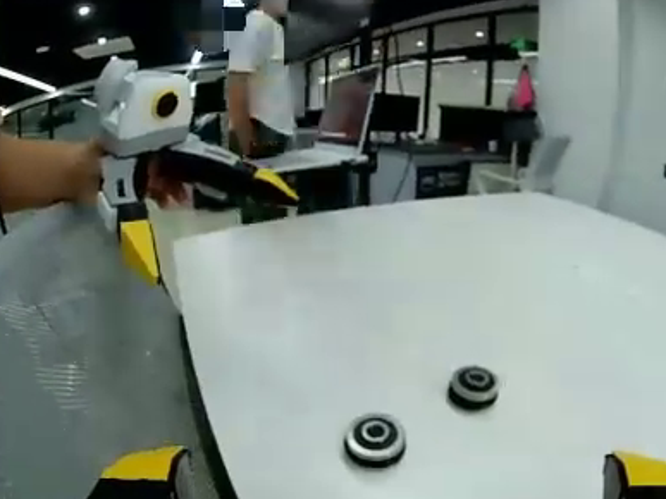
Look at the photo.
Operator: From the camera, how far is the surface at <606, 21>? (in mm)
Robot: 1436 millimetres from the camera.
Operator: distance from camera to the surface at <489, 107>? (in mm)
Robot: It's about 2756 millimetres away.
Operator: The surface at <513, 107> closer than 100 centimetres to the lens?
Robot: No.
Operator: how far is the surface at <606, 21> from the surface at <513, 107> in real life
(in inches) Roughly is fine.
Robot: About 37 inches.
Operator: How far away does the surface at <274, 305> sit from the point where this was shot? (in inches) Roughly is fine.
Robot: It's roughly 17 inches from the lens.
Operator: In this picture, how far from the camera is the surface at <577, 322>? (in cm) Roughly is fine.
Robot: 36 centimetres, roughly.
